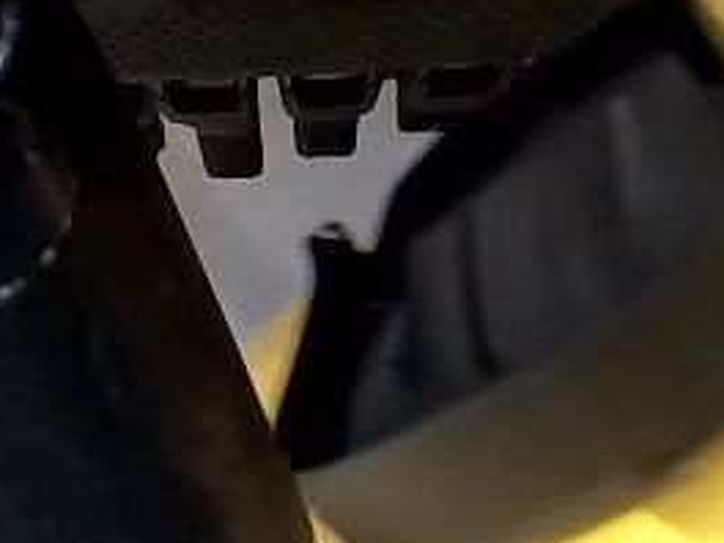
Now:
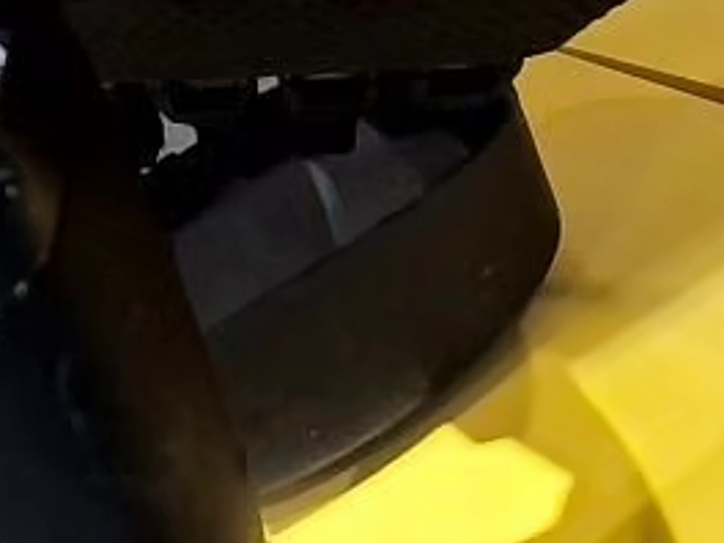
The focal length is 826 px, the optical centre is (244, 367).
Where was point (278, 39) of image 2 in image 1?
on the gripper
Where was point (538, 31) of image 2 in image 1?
on the gripper
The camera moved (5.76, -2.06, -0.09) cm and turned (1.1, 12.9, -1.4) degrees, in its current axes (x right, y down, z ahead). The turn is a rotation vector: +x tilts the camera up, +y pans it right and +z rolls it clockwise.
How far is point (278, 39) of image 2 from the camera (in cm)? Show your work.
Same point in image 1: it moves with the camera, so can't triangulate
Depth by eye ≈ 7.0 cm
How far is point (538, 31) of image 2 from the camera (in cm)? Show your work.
Same point in image 1: it moves with the camera, so can't triangulate
Depth by eye ≈ 7.1 cm
